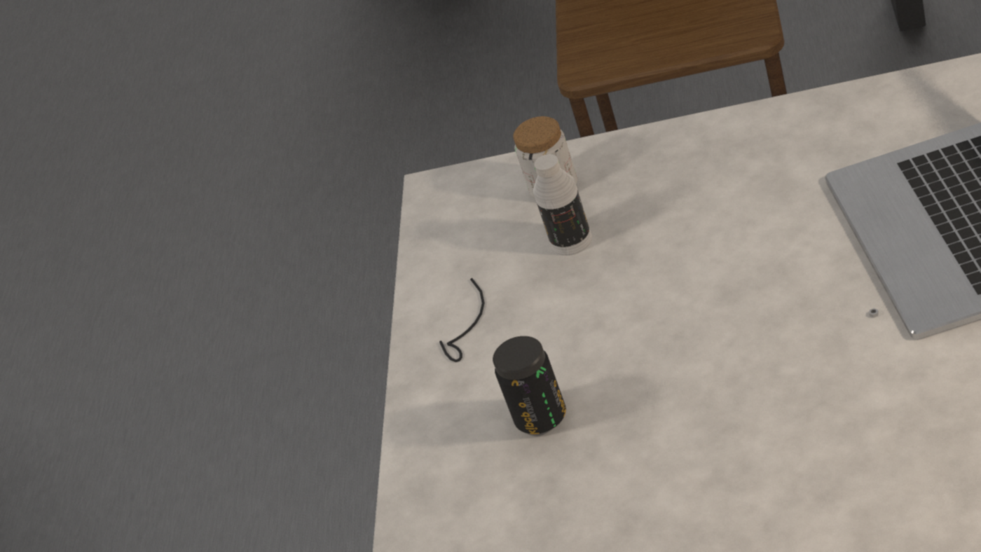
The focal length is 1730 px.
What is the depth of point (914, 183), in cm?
212.2
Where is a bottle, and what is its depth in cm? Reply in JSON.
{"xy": [560, 207], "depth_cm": 216.8}
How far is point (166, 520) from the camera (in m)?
3.421
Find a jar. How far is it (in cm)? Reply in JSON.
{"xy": [528, 384], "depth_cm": 194.1}
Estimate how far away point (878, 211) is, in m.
2.105
